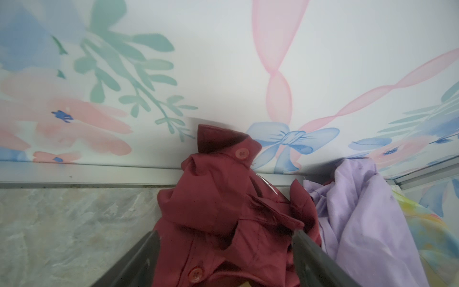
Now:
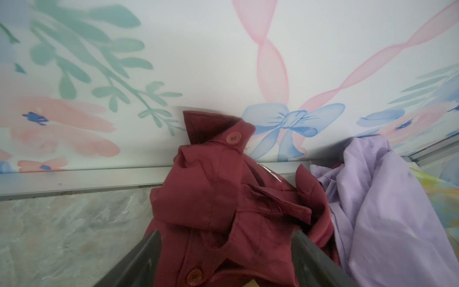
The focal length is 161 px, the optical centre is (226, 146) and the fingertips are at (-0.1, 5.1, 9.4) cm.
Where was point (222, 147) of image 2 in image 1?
[232, 160]
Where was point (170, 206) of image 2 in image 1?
[179, 208]
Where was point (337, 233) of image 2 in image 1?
[324, 245]
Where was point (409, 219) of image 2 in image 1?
[388, 239]
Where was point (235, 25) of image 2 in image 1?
[253, 58]
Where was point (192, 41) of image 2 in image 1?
[214, 66]
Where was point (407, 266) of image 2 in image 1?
[382, 281]
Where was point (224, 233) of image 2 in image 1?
[227, 237]
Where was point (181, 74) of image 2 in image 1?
[200, 91]
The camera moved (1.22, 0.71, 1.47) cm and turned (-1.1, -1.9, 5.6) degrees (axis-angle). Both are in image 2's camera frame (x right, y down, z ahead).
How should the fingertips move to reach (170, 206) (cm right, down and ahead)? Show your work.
Match in image 1: (179, 208)
Lens distortion: small
With the camera's turn undone = (179, 208) rotated by (1.1, 1.9, -5.6) degrees = (191, 208)
Parallax in x = 191 − 170 = 21 px
Pixels from centre = 191 − 226 = -35 px
Depth = (focal length × move right − pixels from centre × move ahead) / parallax = (161 × 1.22 − (-35) × 1.47) / 21 = (196.42 − (-51.45)) / 21 = 247.87 / 21 = 11.8 cm
Right of the camera ≈ -4.1 cm
Down from the camera ≈ 4.1 cm
From the fingertips = (right, down, depth) − fingertips = (-4.1, 4.1, 11.8) − (-0.1, 5.1, 9.4) = (-4.0, -1.0, 2.4) cm
Would the fingertips close on that exact spot? no
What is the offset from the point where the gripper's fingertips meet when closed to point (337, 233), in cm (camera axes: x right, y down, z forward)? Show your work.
Match in image 1: (324, 245)
Lens distortion: small
With the camera's turn undone = (324, 245) rotated by (1.1, 1.9, -5.6) degrees = (340, 233)
Parallax in x = 340 − 337 = 3 px, too small to triangulate
Depth by eye ≈ 17.2 cm
Right of the camera ≈ 12.0 cm
Down from the camera ≈ 8.7 cm
From the fingertips = (right, down, depth) − fingertips = (12.0, 8.7, 17.2) − (-0.1, 5.1, 9.4) = (12.1, 3.6, 7.8) cm
Would the fingertips close on that exact spot? no
